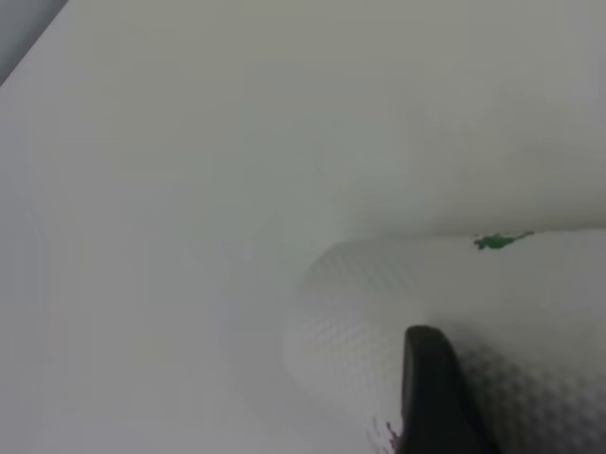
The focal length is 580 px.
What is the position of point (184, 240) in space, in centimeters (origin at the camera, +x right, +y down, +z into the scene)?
(-6.8, 0.4, 31.6)

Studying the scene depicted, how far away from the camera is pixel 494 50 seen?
202 mm

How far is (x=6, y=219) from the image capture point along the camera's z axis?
45.6 centimetres

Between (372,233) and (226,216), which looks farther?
(226,216)

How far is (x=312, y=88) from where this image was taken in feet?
0.836

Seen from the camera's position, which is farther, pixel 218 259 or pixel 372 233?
pixel 218 259

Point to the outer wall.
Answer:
(530, 302)

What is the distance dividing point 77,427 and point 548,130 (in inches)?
13.93

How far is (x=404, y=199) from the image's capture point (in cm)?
22.7

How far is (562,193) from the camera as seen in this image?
188 millimetres

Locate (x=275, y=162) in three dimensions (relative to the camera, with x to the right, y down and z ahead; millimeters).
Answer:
(-16, -34, 270)

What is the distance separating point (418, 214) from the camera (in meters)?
0.223

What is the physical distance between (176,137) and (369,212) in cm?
13.3

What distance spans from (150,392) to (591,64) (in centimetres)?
28.1

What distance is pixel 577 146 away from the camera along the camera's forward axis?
0.609 ft

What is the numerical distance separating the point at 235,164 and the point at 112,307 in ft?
0.466

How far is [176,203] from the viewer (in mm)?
319

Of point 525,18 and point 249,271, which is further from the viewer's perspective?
point 249,271
